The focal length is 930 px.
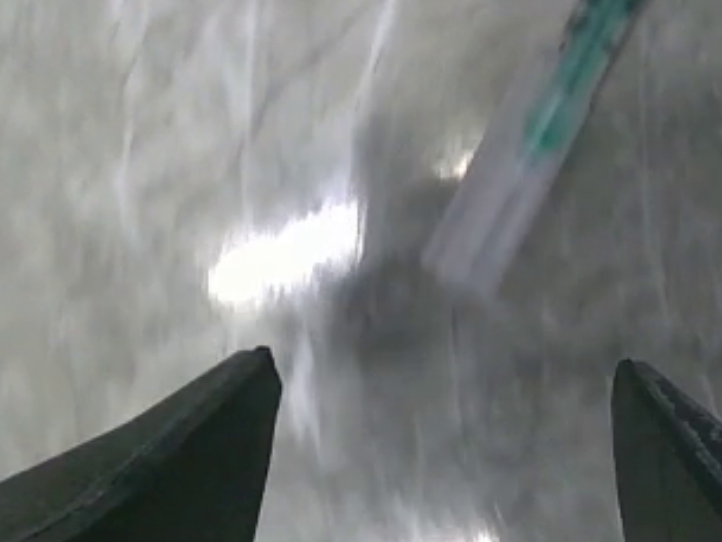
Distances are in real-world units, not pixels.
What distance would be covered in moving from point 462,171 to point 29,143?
84mm

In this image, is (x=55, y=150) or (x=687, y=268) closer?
(x=687, y=268)

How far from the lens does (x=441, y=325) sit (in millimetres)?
177

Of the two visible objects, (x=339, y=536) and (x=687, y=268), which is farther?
(x=339, y=536)

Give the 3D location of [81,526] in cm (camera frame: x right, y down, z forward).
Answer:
(-2.4, 2.2, 8.4)

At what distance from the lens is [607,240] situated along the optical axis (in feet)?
0.551

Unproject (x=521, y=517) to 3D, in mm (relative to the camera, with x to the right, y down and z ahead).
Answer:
(32, 48, 180)

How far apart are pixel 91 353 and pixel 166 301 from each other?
0.020 m

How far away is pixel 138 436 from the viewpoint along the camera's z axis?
109 millimetres

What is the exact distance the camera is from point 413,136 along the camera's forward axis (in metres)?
0.172

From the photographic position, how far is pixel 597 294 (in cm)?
17.0

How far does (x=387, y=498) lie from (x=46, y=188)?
90 mm

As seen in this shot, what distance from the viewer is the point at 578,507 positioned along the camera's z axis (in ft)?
0.582

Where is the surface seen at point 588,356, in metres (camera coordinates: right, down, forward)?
(0.043, 0.016, 0.172)

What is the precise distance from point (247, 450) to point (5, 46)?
0.098m

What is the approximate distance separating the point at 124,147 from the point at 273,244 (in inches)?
1.33

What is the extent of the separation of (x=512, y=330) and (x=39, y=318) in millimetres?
94

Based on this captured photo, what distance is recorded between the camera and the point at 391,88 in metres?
0.172

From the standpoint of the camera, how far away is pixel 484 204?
6.75 inches

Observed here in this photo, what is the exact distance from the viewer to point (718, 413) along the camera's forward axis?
6.65 inches
